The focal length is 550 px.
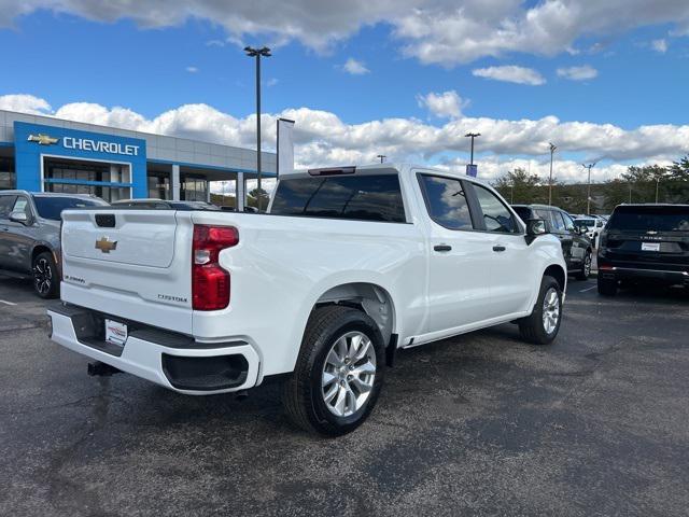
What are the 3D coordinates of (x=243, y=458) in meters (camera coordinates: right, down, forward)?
(-0.61, 1.22, 3.38)

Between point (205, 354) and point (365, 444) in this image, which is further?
point (365, 444)

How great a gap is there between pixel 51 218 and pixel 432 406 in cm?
771

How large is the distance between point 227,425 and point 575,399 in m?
2.80

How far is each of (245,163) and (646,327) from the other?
3827 centimetres

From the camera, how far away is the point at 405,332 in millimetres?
4332

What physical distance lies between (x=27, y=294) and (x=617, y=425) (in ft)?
30.5

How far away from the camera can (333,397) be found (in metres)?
3.68

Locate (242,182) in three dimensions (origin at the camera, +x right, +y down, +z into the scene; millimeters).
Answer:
(-8188, -6109, 44656)

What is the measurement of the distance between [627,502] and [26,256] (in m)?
9.52

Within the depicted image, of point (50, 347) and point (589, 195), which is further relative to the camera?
point (589, 195)

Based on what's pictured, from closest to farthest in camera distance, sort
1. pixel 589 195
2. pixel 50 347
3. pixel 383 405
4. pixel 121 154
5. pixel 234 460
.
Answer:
pixel 234 460 < pixel 383 405 < pixel 50 347 < pixel 121 154 < pixel 589 195

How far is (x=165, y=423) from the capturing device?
3.89 meters

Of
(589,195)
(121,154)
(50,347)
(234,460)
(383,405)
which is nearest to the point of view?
(234,460)

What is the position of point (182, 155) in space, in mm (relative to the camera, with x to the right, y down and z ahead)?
(-11325, -7186, 38781)

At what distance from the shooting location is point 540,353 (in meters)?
6.07

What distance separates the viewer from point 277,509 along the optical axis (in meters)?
2.80

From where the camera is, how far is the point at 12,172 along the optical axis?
41.0 m

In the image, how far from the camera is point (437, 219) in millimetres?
4699

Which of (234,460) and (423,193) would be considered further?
(423,193)

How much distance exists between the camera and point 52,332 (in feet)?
13.4

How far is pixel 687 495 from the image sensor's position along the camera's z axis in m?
3.01

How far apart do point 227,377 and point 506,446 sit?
1865mm
